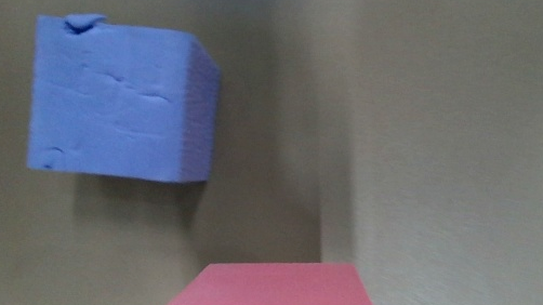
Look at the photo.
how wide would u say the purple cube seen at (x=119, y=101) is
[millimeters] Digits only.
76
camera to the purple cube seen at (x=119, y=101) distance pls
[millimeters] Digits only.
163
